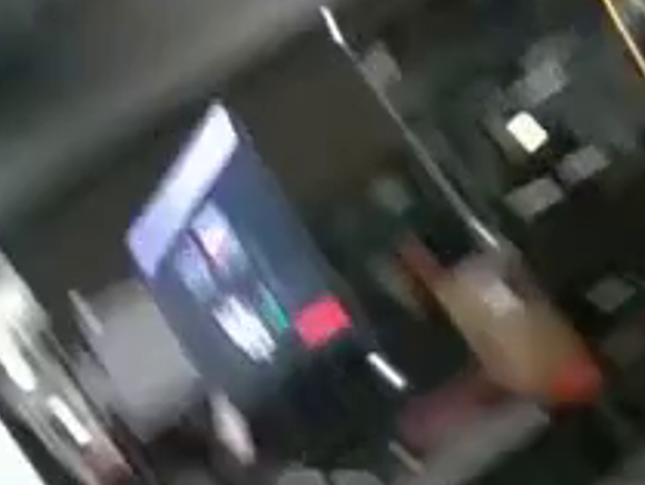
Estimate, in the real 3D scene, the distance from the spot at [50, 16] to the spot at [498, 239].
164 cm
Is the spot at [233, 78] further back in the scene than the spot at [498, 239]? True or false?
True
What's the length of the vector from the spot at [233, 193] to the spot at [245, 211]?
4 cm
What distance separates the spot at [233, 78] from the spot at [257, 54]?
12 cm
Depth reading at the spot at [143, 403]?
305 cm
